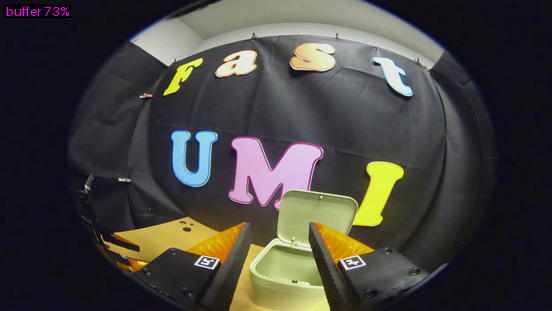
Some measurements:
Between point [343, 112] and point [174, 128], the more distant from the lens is point [174, 128].
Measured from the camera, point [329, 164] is 45.8 cm away.
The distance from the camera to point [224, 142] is 56.7 cm.
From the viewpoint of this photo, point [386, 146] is 39.7 cm away.
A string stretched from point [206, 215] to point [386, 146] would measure 90.7 cm.
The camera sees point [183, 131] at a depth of 60.4 cm.
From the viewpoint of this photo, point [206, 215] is 67.0 cm away.
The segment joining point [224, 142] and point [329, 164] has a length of 41.4 cm.
